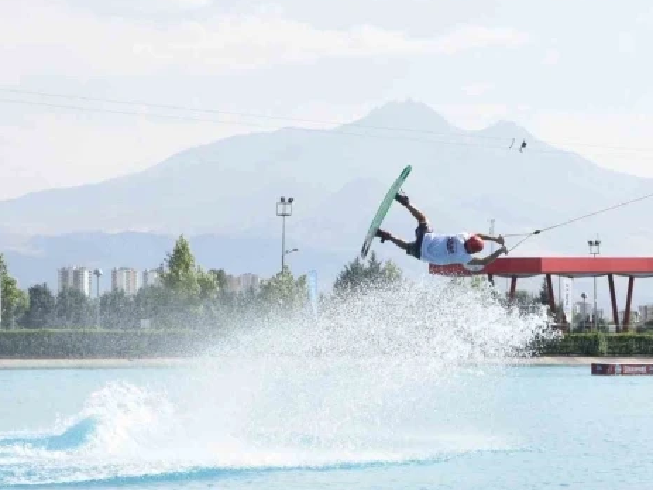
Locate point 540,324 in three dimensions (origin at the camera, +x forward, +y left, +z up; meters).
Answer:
(78.21, -12.76, -4.70)

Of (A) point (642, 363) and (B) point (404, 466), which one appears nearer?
(B) point (404, 466)

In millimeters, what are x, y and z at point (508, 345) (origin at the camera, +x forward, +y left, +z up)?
(74201, -10268, -5652)

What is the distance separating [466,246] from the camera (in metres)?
24.3

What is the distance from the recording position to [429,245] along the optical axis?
24810 mm

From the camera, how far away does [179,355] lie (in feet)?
238

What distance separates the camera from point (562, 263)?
79673 millimetres

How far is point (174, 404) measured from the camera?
3381 cm

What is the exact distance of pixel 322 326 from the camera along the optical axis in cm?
4696

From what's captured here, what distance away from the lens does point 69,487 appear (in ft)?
82.0

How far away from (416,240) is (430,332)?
106 feet

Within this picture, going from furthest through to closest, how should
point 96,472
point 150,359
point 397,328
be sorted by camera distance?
1. point 150,359
2. point 397,328
3. point 96,472

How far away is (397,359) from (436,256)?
16335 millimetres

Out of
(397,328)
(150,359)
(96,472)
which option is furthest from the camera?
(150,359)

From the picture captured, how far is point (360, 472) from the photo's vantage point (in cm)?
2741

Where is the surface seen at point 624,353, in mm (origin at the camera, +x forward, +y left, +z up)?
(76376, -17315, -6320)

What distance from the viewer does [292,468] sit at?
27344 millimetres

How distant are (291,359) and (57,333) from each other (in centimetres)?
2876

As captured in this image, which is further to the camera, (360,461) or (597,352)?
(597,352)

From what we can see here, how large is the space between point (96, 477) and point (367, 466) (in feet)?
19.1

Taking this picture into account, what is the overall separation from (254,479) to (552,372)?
145ft

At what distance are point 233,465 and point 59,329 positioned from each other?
4974 cm

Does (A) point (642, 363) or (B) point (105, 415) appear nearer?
(B) point (105, 415)
